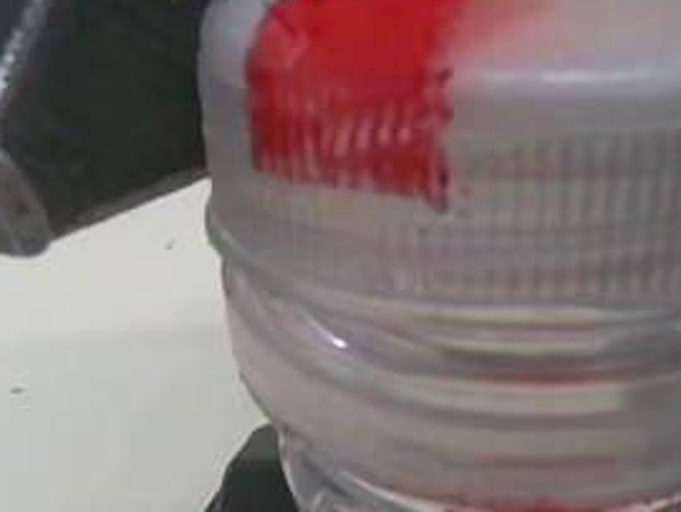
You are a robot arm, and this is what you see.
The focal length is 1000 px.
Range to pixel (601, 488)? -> Approx. 5.2 cm.
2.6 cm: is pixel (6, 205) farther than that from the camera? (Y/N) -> Y.
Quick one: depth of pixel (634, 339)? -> Approx. 5.0 cm.
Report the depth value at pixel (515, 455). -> Approx. 5.2 cm.
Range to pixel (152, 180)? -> Approx. 6.6 cm.
